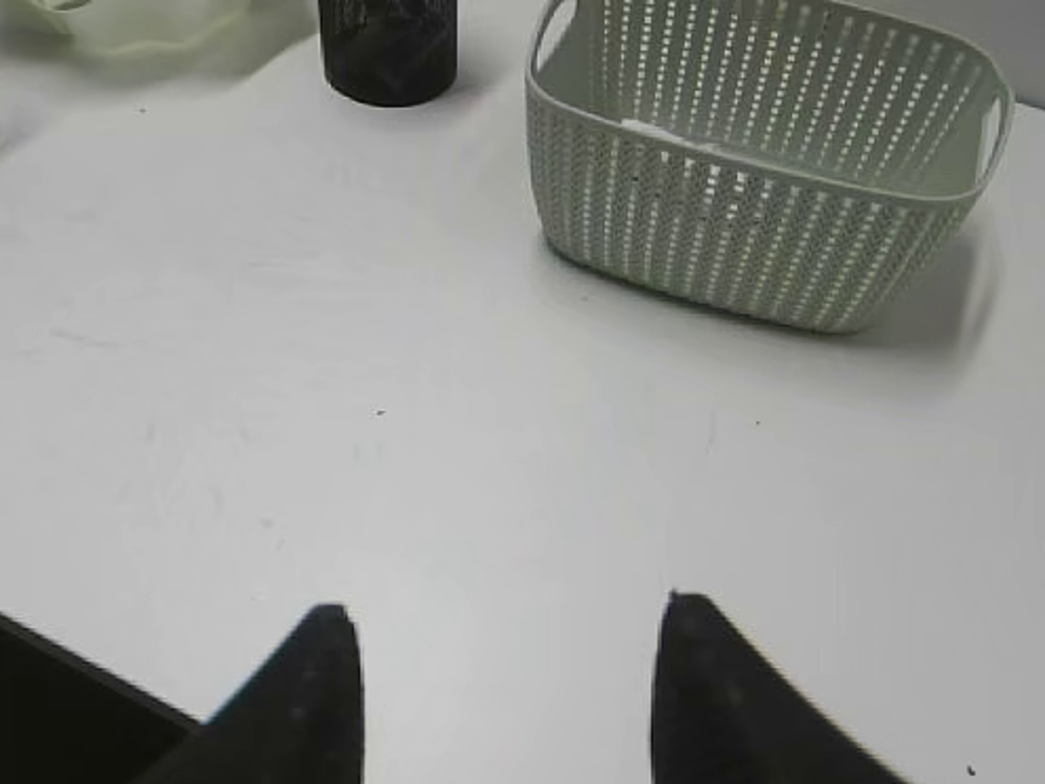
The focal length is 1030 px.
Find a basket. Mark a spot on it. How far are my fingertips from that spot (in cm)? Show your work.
Where the fingertips would meet: at (515, 685), depth ≈ 12.1 cm
Basket: at (818, 211), depth ≈ 42.5 cm
Ahead = object depth − fingertip depth = 42.5 − 12.1 = 30.4 cm
Right of the fingertips ≈ 12.1 cm
Down from the fingertips ≈ -13.0 cm
Straight-line distance = √(ahead² + right² + down²) = √(30.4² + 12.1² + (-13.0)²) = 35.2 cm
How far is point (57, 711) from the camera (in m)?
1.146
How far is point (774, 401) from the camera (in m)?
0.463
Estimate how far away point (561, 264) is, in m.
0.512
